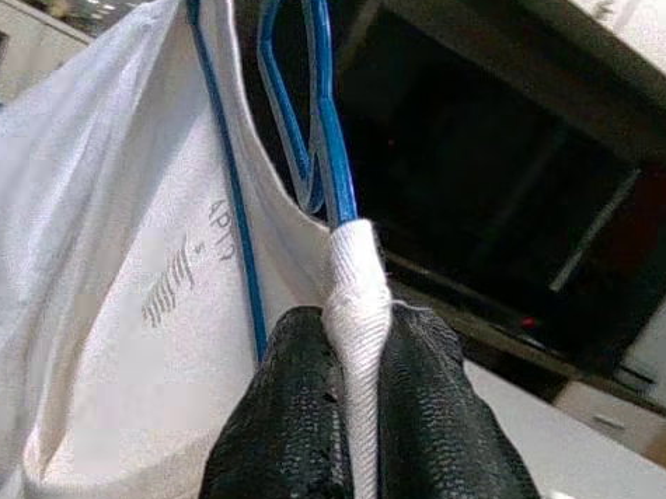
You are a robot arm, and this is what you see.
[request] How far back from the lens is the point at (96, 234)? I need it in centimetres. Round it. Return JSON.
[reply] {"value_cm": 22}
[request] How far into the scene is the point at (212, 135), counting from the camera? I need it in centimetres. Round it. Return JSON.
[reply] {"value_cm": 20}
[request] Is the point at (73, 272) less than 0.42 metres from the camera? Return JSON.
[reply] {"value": true}
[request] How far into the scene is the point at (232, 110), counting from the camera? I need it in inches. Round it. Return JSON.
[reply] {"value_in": 7}
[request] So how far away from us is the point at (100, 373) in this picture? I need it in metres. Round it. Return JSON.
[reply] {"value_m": 0.19}
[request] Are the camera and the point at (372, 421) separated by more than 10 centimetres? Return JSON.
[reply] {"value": false}
